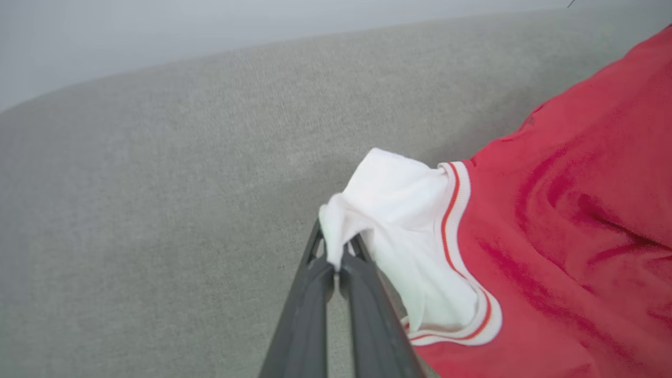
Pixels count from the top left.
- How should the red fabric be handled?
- Pinch it by an edge and lift slowly so it doesn't snag or bunch up.
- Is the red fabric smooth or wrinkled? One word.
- Wrinkled
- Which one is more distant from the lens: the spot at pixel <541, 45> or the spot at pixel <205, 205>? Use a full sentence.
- Between the spot at pixel <541, 45> and the spot at pixel <205, 205>, the more distant from the lens is the spot at pixel <541, 45>.
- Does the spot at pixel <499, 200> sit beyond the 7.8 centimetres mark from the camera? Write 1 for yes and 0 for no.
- 1
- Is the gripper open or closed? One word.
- Closed
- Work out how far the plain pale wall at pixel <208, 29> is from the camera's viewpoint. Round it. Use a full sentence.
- From the look of it, the plain pale wall at pixel <208, 29> is 35 centimetres from the camera.
